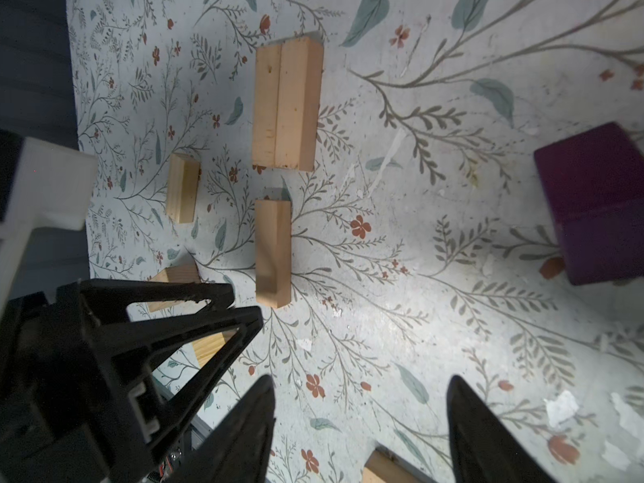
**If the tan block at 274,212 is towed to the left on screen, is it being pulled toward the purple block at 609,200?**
no

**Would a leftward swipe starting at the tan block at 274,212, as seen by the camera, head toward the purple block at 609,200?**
no

